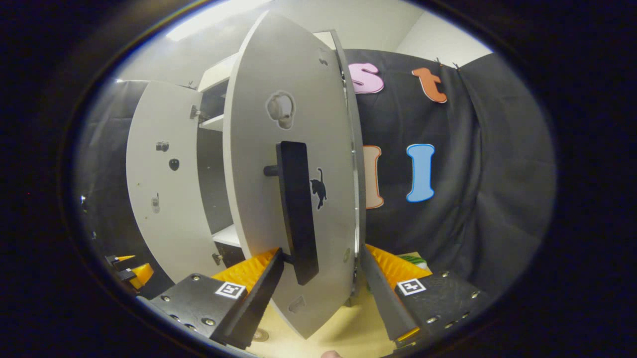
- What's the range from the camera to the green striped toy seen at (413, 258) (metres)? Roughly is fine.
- Somewhere near 0.50 metres.
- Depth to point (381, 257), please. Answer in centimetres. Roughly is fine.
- The depth is 12 centimetres.
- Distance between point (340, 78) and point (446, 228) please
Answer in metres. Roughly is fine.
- Close to 0.91 metres.
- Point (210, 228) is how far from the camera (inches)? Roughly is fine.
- That's 18 inches.
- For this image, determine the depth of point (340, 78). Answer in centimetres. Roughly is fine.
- Around 29 centimetres.
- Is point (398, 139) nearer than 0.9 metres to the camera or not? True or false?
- true
